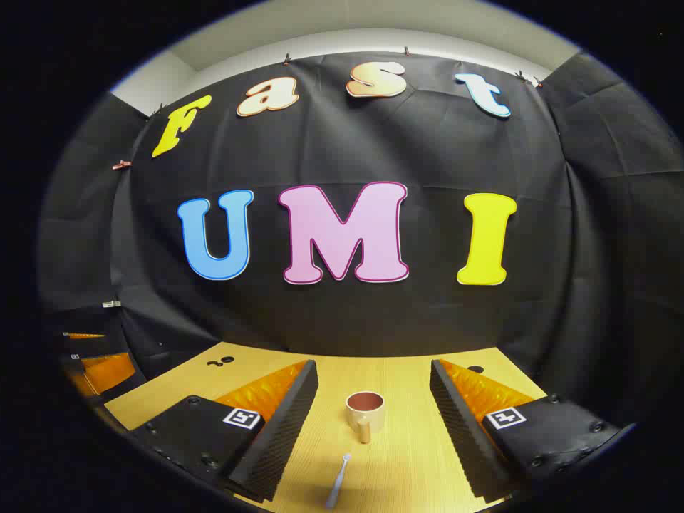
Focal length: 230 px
**Question:** Quick one: depth of the surface at <512, 121>?
**Answer:** 0.501 m

**Question:** What is the depth value of the surface at <484, 197>?
**Answer:** 0.548 m

**Question:** What distance separates the surface at <484, 197> from the surface at <404, 410>?
**Answer:** 0.684 m

**Question:** Please compute the straight-line distance between the surface at <521, 299> and the surface at <512, 121>.
**Answer:** 0.730 m

